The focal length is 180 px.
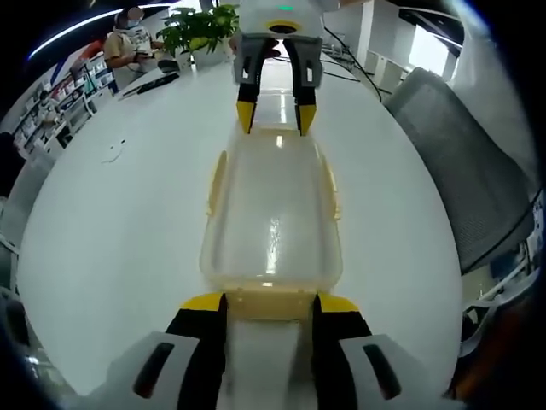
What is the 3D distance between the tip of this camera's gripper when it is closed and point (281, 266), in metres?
0.016

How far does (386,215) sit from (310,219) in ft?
0.325

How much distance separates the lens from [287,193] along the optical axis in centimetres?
17.1

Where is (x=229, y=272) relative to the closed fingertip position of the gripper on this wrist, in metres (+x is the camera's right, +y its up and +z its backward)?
(-0.028, 0.005, -0.006)

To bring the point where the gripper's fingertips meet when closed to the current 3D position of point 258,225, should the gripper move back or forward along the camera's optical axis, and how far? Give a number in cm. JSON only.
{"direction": "forward", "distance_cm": 2.7}

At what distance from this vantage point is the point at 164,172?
8.11 inches

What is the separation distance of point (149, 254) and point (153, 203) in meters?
0.063

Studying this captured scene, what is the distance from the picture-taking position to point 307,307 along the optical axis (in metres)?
0.108

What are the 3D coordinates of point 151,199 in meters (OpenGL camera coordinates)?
(-0.145, 0.015, -0.186)

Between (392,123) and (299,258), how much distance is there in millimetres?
360

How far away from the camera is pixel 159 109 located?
1.030 feet

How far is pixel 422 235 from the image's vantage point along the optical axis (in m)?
0.162

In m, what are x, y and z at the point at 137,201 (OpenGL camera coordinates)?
(-0.169, 0.014, -0.185)

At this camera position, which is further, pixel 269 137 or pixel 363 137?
pixel 363 137

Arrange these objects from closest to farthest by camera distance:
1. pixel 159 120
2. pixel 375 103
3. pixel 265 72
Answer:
pixel 159 120 → pixel 375 103 → pixel 265 72

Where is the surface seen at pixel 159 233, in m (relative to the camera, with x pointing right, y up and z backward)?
(-0.116, -0.023, -0.164)

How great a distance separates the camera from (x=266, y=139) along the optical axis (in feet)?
0.691

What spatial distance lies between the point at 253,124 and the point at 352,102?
0.798ft

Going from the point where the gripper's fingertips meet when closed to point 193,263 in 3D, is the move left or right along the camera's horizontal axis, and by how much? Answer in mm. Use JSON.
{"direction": "left", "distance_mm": 68}

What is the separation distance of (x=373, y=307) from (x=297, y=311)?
8.0 centimetres

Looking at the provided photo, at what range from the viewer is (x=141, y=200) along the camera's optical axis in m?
0.185

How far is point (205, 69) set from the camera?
479 mm

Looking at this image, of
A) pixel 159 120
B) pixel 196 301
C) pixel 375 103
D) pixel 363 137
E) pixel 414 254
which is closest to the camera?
pixel 196 301

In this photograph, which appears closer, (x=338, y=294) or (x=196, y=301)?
(x=196, y=301)

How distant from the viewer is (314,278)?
126mm

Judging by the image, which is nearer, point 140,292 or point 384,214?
point 140,292

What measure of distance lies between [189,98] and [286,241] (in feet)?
1.287
